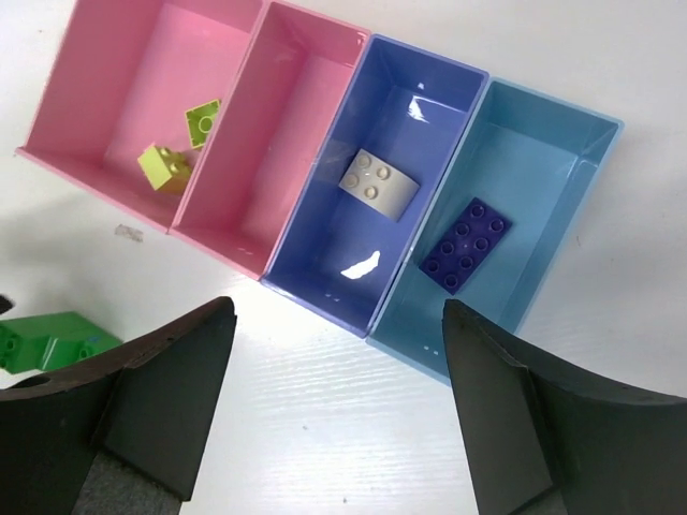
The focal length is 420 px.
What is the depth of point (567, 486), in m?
0.066
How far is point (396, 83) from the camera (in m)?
0.311
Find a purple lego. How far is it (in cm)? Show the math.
Location: (480, 225)
Edges: (435, 281), (494, 210)
Size in pixels = sqrt((494 - 435)^2 + (281 - 210)^2) = 92 px
Physical size: about 6.4 cm
Distance = focal length * physical size / size in pixels = 420 * 6.4 / 92 = 29.2 cm
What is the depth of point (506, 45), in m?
0.300
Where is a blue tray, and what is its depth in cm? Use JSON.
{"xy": [532, 150], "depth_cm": 29.2}
